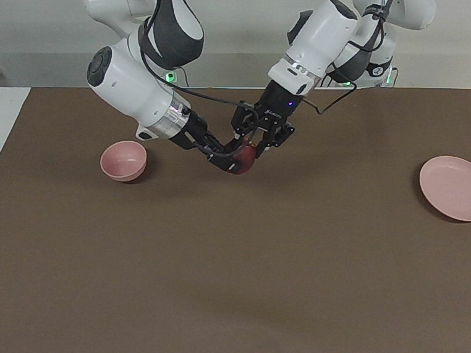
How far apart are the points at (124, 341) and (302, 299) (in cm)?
39.0
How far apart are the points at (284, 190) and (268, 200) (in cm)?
5.5
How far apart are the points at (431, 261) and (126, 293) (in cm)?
71.3
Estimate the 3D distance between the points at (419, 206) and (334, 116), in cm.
36.7
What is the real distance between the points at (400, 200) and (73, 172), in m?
0.89
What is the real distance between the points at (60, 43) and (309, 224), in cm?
157.1
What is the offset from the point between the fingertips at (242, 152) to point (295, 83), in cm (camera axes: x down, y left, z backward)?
-12.1, -9.6, 15.0
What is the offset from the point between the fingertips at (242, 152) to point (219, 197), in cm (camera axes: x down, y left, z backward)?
11.6, 6.4, -17.7
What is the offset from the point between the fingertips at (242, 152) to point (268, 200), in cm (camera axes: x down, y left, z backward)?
12.4, -6.5, -17.4
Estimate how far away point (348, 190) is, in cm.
102.0
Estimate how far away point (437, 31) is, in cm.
183.9
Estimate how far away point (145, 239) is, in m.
0.93
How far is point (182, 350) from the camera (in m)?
0.79
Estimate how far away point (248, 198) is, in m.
1.00
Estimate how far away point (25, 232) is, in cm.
93.5
